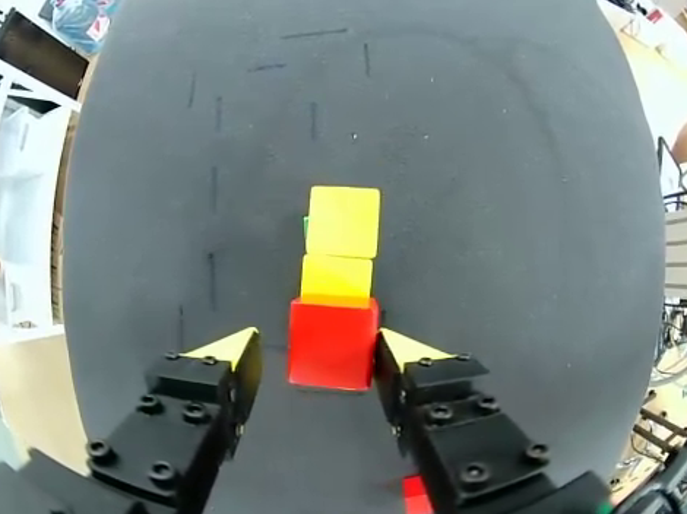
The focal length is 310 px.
Is the yellow cube at 342,213 narrower than a width of 70 millimetres? (Y/N)
Y
For the red cube at 333,338 to reach the location of the yellow cube at 342,213, what distances along the camera's left/right, up/down and forward/back are needed? No need to be exact.
5 millimetres right / 44 millimetres up / 31 millimetres forward
